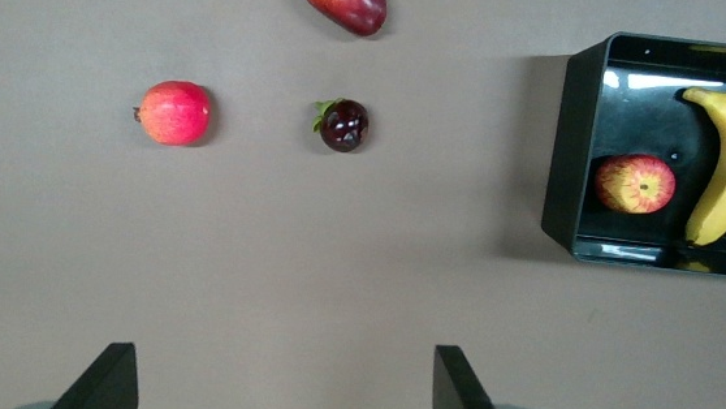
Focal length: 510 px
Rotate this picture by 180°. Which side is the pinkish-red fruit at x=174, y=112 on relative to the dark fruit at x=344, y=124, left or right?
Right.

When listing objects in order starting from the image's left edge, does the pinkish-red fruit at x=174, y=112 come before or after the gripper?
Before.

